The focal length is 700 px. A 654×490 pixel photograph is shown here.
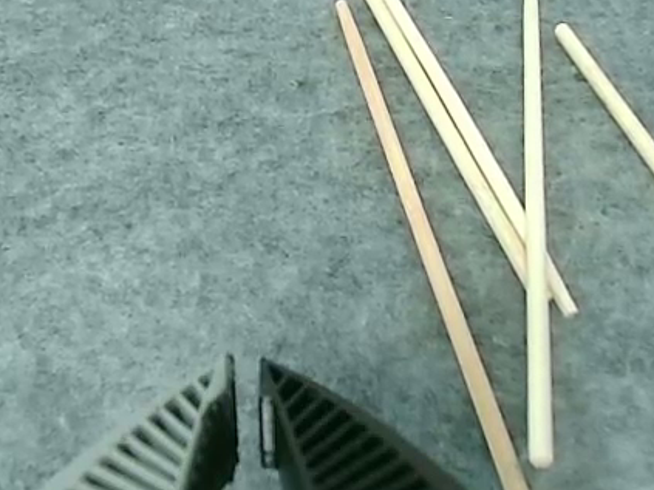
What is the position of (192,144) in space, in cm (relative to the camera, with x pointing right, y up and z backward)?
(-4.4, 3.3, -22.8)

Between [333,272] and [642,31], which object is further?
[642,31]

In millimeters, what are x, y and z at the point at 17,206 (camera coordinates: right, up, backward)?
(-94, 12, -212)

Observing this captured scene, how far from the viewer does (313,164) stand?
0.226 m

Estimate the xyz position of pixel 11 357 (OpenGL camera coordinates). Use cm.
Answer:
(-8.5, -3.0, -18.6)

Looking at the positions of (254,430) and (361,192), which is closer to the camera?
(254,430)

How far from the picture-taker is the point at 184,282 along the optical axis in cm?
20.0

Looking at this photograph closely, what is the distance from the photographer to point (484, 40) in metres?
0.260

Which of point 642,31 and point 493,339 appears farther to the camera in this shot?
point 642,31

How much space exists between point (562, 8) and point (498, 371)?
0.155 m

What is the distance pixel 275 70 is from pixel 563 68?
4.06 inches

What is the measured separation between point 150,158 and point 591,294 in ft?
0.464

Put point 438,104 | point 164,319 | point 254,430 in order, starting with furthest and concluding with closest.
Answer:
point 438,104 → point 164,319 → point 254,430

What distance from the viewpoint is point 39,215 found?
210 mm

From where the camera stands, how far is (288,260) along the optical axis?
0.677 feet

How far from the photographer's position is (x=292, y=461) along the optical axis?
10.4 cm

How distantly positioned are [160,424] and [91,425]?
79mm

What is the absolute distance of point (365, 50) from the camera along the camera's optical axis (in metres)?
0.255

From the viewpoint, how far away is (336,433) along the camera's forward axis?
10.7 cm

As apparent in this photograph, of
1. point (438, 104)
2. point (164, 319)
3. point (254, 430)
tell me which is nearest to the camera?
point (254, 430)

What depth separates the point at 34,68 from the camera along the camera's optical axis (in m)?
0.242

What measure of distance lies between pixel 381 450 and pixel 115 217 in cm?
13.7

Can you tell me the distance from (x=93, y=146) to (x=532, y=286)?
143mm
